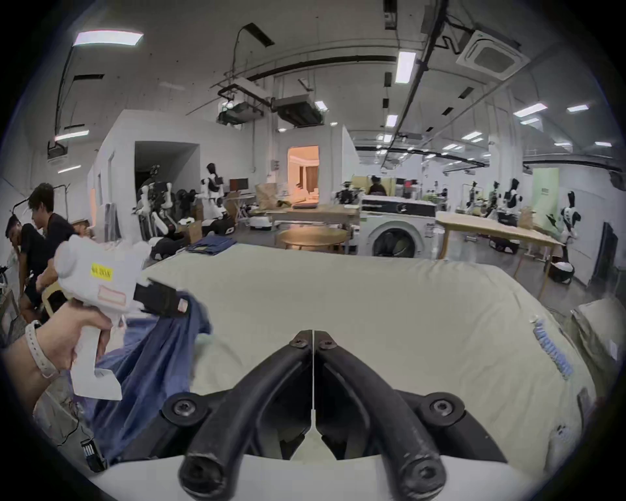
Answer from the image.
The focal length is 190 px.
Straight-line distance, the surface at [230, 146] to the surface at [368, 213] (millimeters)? approx. 5454mm
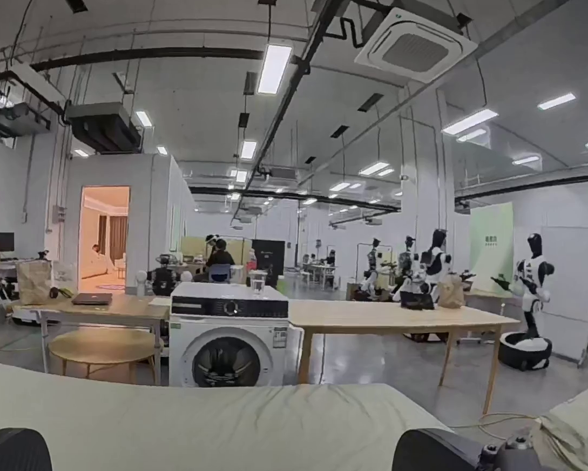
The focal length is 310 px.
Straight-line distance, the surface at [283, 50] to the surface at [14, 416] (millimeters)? approx. 3896mm
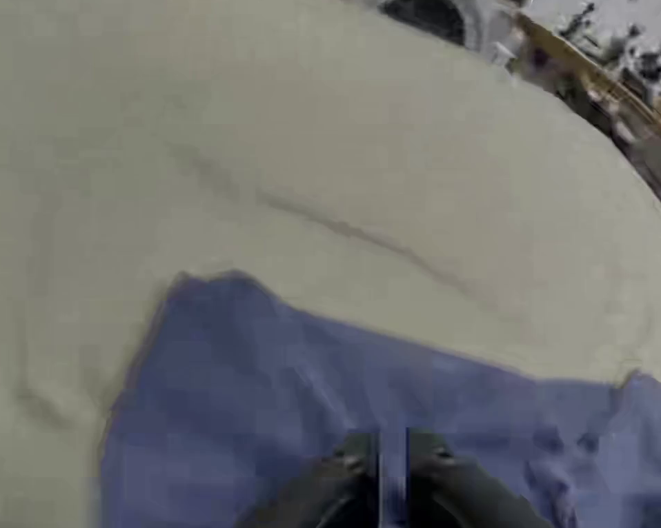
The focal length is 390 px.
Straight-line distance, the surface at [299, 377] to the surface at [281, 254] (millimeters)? approx. 76mm
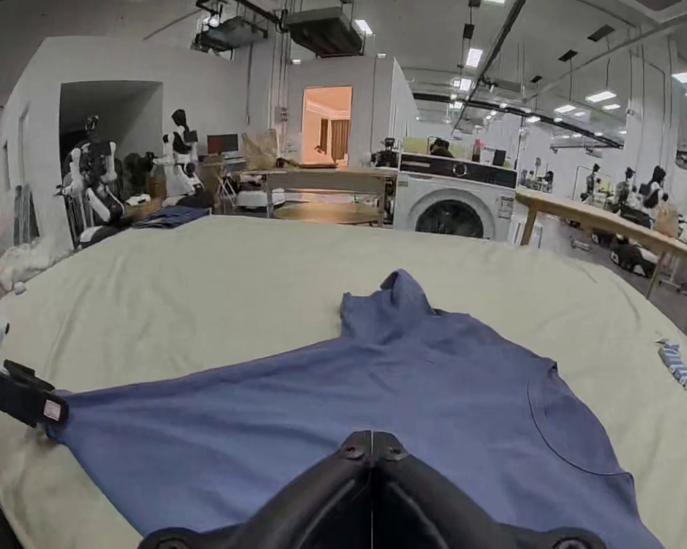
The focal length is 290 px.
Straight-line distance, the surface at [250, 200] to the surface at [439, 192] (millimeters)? approx. 3156mm
